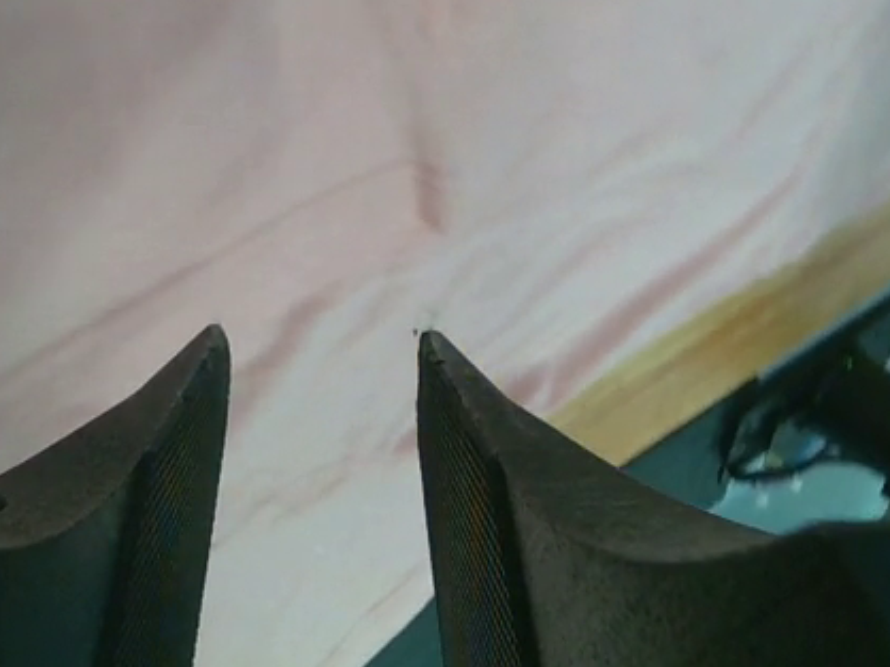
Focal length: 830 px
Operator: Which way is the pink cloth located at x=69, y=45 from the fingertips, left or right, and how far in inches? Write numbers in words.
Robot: Left by two inches.
